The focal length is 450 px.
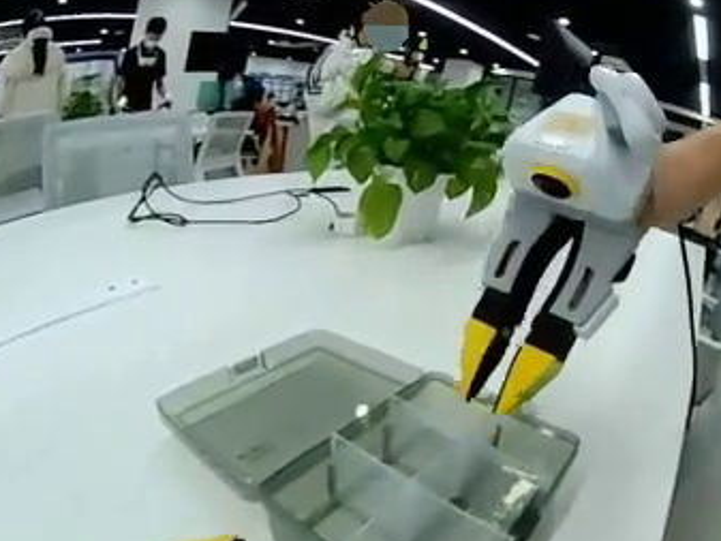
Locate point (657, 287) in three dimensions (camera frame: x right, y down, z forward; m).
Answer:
(0.556, 0.018, 0.720)

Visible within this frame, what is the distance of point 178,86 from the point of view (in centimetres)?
364.8

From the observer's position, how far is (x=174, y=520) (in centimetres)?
21.7

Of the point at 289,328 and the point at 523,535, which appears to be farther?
the point at 289,328

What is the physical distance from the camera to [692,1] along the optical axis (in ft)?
9.313

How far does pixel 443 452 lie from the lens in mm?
284

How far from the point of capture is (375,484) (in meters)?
0.215

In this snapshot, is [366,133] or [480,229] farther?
[480,229]

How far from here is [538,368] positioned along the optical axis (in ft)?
0.742

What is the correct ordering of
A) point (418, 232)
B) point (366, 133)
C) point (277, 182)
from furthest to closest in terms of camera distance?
point (277, 182) > point (418, 232) > point (366, 133)

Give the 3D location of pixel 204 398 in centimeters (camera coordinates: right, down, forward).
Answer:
(-11.0, 8.0, 28.7)

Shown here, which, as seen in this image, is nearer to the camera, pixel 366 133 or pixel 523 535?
pixel 523 535

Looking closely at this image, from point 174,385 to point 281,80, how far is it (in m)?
5.450

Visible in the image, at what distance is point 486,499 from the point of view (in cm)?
24.4

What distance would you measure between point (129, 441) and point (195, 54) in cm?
375.1

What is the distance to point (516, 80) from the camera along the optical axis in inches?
194.52

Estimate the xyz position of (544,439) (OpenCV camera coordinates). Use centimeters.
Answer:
(11.1, 10.4, 24.7)

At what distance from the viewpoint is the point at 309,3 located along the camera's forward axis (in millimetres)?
4969

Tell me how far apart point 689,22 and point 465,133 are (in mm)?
4516

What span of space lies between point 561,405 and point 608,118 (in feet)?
0.850

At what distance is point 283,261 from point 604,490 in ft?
1.614

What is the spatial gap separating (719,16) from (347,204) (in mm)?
4398

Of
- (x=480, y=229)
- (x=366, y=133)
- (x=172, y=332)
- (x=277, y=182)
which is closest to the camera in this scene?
(x=172, y=332)
